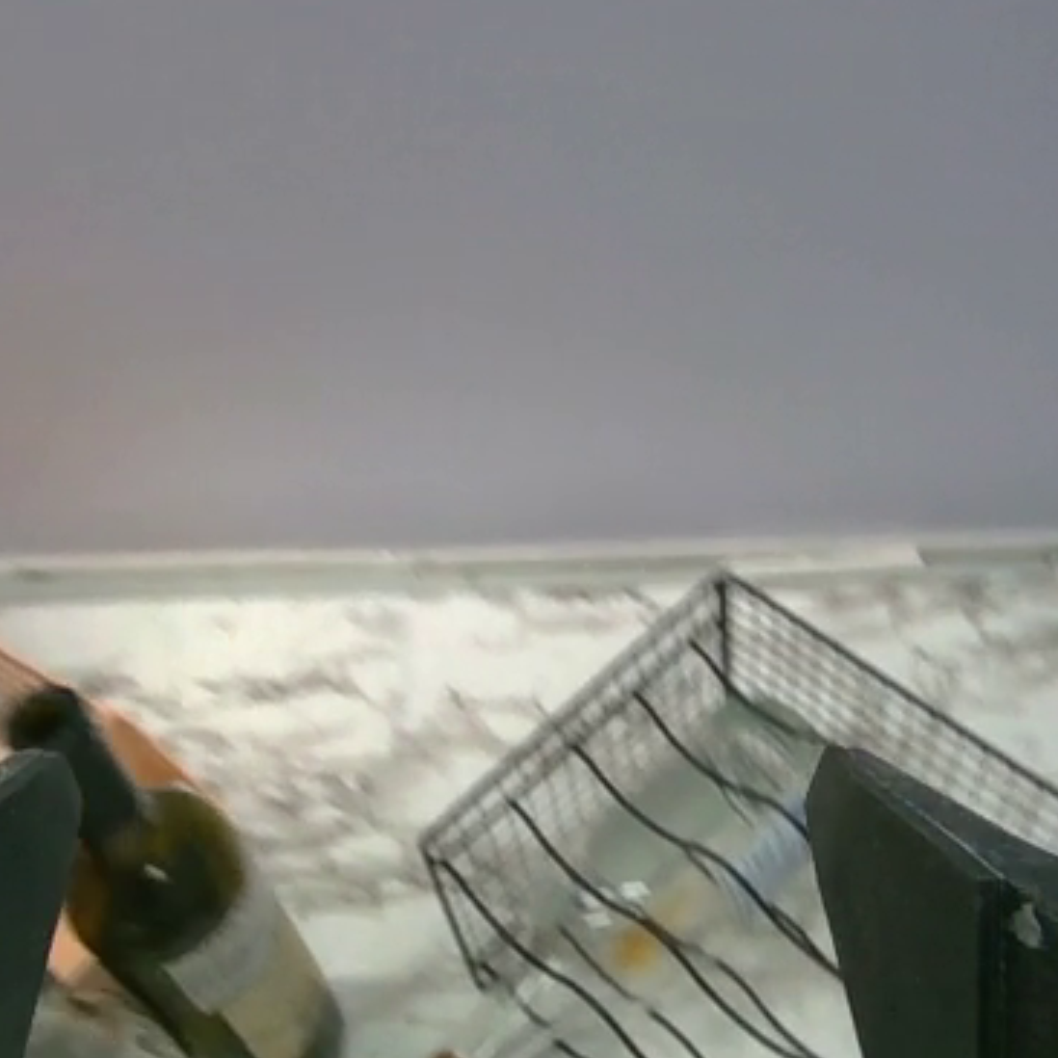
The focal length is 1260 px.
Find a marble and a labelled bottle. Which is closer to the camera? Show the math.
Marble: at (342, 706), depth ≈ 77.2 cm
Labelled bottle: at (180, 923), depth ≈ 48.0 cm
Compare the depths: 48.0 < 77.2
Answer: labelled bottle
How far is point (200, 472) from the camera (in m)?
0.811
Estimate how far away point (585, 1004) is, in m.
0.627
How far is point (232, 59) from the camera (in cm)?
58.7
